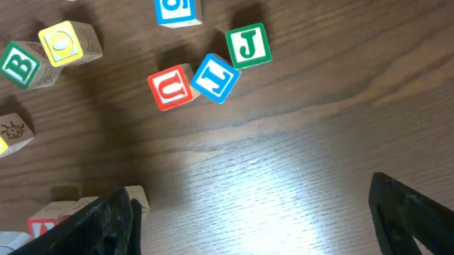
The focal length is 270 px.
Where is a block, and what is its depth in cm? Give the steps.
Pixel: (247, 39)
Edge pixels: (229, 51), (267, 41)
Size in pixels = √((267 − 229)² + (51 − 41)²) = 39 px
Actual size ≈ 3.0 cm
Depth = focal length × actual size / size in pixels = 270 × 3.0 / 39 = 20.8 cm
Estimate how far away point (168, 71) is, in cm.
21.4
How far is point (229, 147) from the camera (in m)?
0.255
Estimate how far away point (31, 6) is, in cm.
24.0
